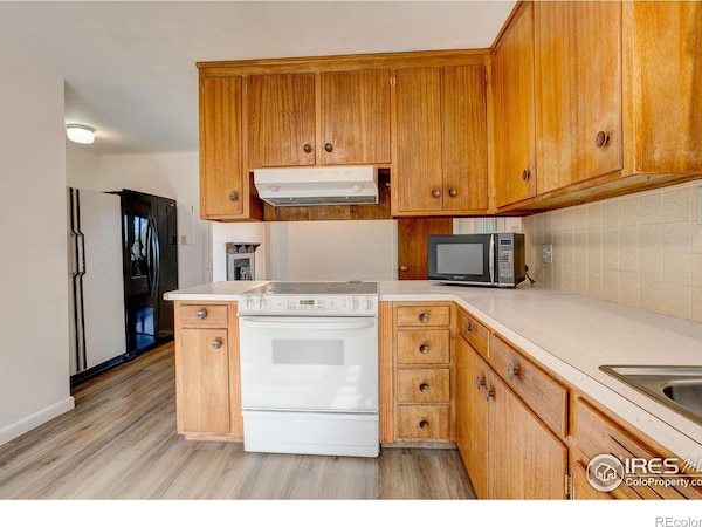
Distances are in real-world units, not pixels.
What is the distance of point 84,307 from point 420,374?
2.91m

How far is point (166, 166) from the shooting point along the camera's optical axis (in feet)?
14.6

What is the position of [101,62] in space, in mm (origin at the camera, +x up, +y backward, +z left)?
(1240, -2220, 1543)

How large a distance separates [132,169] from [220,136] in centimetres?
292

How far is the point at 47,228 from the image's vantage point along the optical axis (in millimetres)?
2339

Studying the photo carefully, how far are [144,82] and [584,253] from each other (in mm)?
2910

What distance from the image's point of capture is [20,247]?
85.0 inches

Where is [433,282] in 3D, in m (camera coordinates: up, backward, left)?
(-0.13, -2.32, -0.54)

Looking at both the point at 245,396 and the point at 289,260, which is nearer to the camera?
the point at 245,396

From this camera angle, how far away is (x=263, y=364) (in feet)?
6.26

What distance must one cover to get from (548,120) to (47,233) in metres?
2.94

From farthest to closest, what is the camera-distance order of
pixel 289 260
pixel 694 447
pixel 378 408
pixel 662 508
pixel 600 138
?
1. pixel 289 260
2. pixel 378 408
3. pixel 600 138
4. pixel 694 447
5. pixel 662 508

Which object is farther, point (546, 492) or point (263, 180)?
point (263, 180)

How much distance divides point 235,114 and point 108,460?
2.07 metres

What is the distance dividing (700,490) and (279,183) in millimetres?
2083

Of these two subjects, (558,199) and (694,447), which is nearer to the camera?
(694,447)

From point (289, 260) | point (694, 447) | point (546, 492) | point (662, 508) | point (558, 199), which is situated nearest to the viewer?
point (662, 508)

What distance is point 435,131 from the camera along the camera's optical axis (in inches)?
83.7

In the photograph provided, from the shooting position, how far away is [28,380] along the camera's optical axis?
2212 mm

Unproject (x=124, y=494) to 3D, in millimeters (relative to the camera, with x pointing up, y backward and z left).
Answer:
(-1038, -1611, 1016)

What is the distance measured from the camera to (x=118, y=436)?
7.01 ft

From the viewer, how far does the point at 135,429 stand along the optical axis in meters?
2.22

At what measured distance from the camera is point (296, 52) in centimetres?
209
